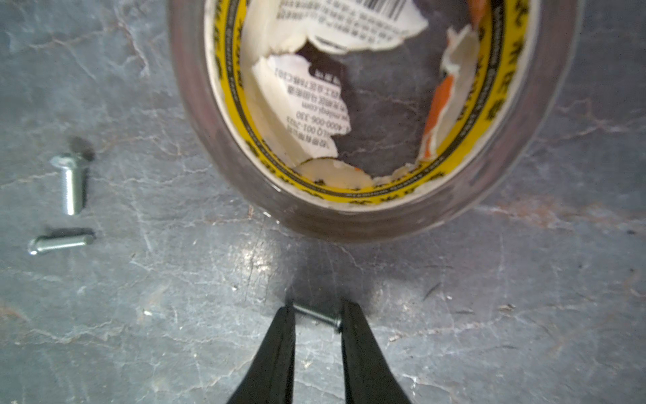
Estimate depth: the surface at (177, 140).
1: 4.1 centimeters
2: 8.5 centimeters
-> 2
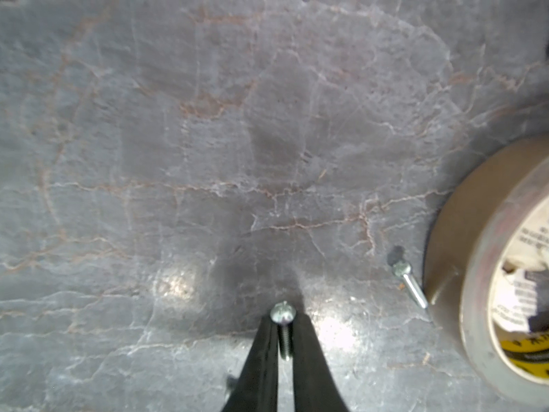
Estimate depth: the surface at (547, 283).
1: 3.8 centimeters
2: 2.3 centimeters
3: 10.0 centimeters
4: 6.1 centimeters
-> 3
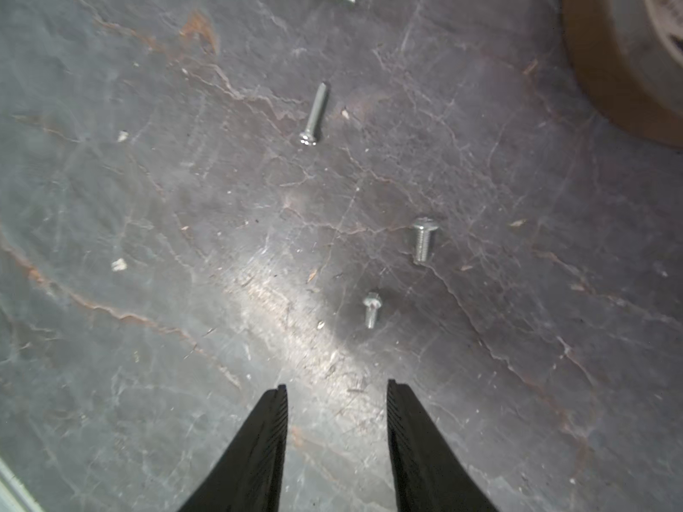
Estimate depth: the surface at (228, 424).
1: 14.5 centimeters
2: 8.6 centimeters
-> 1
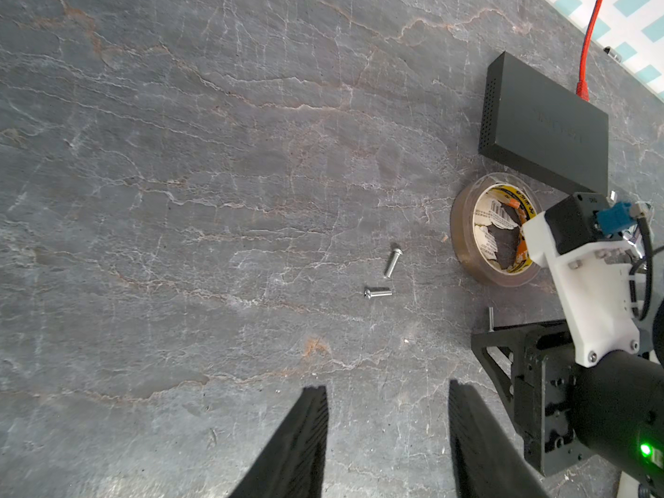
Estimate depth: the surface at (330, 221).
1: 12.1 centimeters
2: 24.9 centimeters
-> 2
